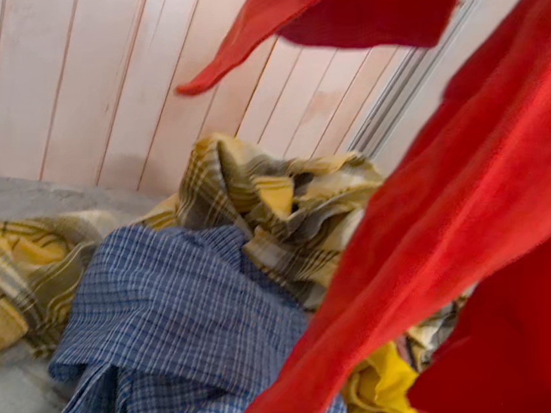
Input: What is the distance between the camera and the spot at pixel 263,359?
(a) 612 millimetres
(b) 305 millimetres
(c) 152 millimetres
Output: b
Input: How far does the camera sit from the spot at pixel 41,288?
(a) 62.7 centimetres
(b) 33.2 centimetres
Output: b
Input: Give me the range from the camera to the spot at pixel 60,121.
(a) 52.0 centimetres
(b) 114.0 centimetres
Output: a
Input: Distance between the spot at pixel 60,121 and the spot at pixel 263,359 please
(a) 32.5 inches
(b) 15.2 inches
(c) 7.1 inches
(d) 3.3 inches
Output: b
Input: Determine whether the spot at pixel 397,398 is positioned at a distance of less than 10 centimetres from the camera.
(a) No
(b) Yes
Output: a
